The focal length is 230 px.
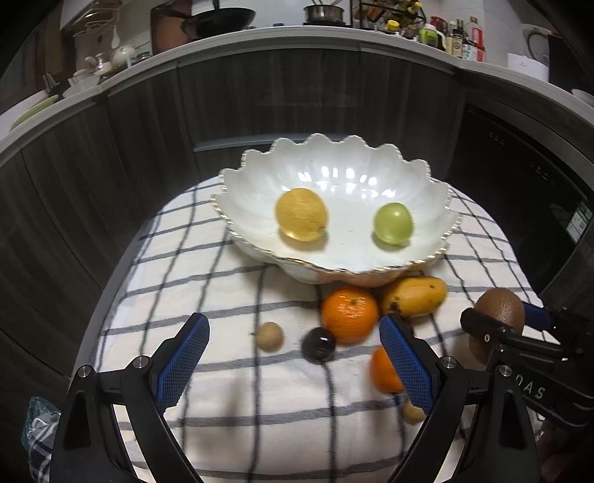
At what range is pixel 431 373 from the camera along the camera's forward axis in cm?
6.1

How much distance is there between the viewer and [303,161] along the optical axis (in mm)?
354

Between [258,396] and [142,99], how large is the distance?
962 millimetres

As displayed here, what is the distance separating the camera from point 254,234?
254mm

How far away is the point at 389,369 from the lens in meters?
0.138

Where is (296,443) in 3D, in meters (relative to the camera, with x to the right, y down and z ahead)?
(0.002, 0.140, 0.125)

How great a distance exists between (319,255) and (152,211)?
104.4 centimetres

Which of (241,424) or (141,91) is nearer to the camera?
(241,424)

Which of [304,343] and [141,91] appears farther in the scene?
[141,91]

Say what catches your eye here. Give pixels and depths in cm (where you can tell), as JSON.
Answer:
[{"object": "brown kiwi", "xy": [502, 305]}, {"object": "small tan fruit", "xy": [270, 335], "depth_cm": 17.5}, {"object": "white scalloped bowl", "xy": [426, 188], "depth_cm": 26.8}, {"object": "green fruit", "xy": [392, 222], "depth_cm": 22.8}, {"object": "mango", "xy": [414, 295], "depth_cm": 17.0}, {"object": "lemon", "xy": [302, 214], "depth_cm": 22.8}]

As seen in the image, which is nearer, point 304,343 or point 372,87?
point 304,343

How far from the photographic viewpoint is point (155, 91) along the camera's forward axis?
55.4 cm

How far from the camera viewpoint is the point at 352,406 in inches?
5.66

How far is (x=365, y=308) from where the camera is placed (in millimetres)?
172

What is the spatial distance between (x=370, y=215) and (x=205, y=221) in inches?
9.12

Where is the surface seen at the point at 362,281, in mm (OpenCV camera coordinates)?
(53, 23, 173)

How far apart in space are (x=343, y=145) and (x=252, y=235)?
0.750ft

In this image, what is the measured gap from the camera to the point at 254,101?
24.86 inches
